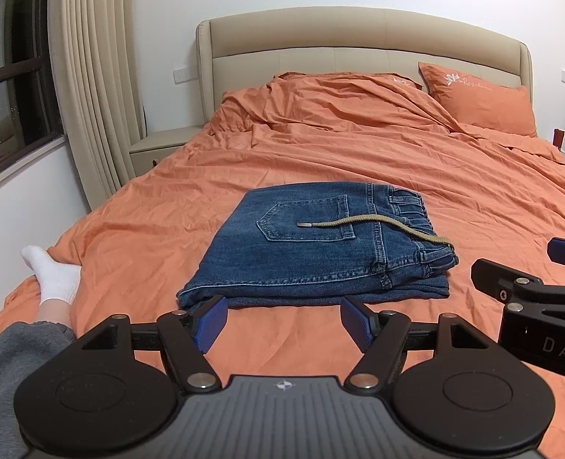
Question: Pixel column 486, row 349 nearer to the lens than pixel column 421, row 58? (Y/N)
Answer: Y

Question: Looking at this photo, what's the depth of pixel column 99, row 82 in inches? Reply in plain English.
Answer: Depth: 38.4 inches.

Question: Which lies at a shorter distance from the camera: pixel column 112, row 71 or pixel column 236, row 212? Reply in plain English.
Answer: Pixel column 236, row 212 is closer to the camera.

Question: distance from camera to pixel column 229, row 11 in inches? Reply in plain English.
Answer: Looks like 44.7 inches.

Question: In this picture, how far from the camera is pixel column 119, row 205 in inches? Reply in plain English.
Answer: It's roughly 20.9 inches from the lens.

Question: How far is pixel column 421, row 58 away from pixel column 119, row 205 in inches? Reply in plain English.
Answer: Estimated: 57.3 inches.

